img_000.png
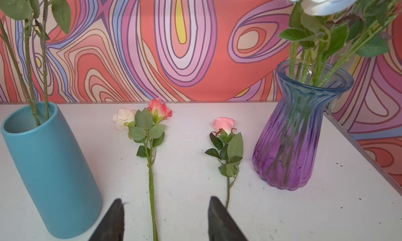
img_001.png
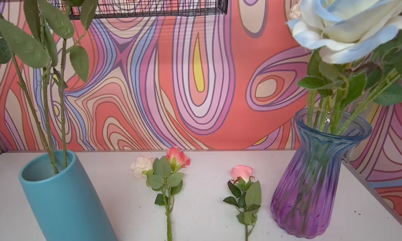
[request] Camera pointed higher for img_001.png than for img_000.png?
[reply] yes
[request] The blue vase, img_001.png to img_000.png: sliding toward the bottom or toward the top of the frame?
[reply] toward the top
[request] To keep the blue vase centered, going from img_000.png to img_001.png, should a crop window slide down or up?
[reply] down
